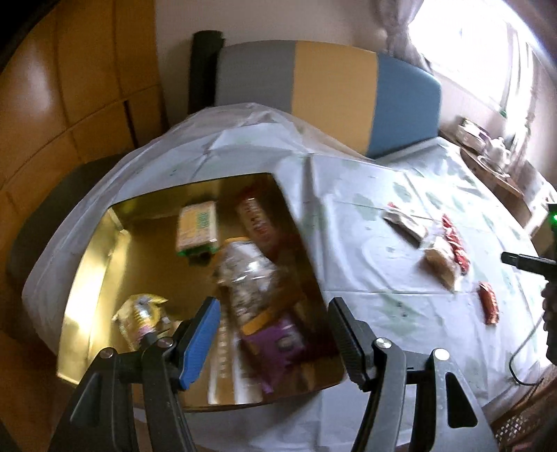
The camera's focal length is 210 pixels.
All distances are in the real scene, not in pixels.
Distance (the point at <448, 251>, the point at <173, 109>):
1.564 metres.
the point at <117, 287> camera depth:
0.225 metres.
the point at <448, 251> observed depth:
0.250 metres.
